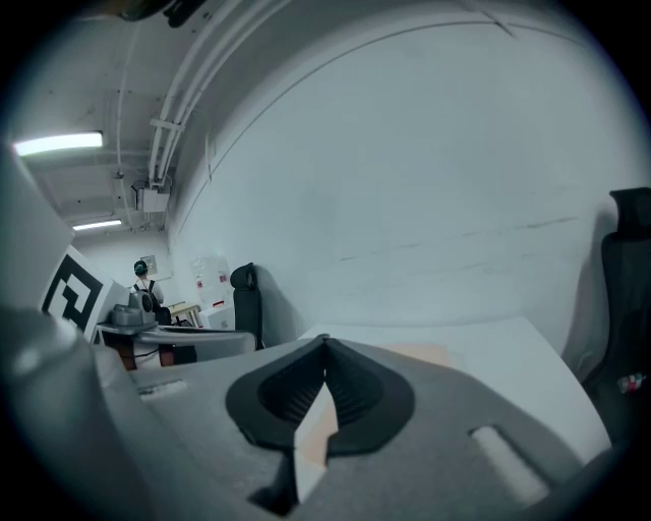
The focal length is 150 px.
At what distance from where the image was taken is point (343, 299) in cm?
69.1

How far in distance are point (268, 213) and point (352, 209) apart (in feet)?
1.721

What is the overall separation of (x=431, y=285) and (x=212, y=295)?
1530mm

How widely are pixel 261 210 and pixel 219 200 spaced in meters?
0.691

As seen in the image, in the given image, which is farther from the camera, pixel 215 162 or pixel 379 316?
pixel 215 162

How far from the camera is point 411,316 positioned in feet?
1.777

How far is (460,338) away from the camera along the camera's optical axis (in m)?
0.380

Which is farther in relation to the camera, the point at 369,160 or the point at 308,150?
the point at 308,150

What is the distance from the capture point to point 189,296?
2501mm

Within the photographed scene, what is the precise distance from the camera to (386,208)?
1.764 ft

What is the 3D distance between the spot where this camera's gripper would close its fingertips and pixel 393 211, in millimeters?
542

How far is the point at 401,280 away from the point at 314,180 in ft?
1.888

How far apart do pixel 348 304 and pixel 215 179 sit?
64.02 inches

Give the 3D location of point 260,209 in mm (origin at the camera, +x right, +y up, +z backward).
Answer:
(-407, 315, -888)

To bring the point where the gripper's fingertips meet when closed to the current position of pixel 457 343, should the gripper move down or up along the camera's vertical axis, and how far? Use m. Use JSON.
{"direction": "down", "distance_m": 0.215}

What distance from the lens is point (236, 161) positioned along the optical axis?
97.9 centimetres

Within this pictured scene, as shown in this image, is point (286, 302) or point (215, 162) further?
point (215, 162)

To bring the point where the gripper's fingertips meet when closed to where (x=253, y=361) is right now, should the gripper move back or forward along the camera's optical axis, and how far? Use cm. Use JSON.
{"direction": "back", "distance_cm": 4.3}

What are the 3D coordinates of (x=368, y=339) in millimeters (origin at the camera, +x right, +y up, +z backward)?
(164, -308, -543)

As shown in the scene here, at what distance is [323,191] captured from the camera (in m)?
0.655

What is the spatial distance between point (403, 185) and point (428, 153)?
0.156 meters

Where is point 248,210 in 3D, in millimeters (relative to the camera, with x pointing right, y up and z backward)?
(-531, 339, -958)

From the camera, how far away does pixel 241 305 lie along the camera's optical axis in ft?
3.127

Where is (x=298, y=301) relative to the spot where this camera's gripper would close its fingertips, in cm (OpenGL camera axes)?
(-15.0, -18.5, -73.5)

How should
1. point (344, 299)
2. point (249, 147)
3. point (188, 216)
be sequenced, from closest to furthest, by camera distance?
point (344, 299)
point (249, 147)
point (188, 216)

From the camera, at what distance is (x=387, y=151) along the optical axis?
491mm

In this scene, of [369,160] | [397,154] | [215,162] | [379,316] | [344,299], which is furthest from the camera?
[215,162]
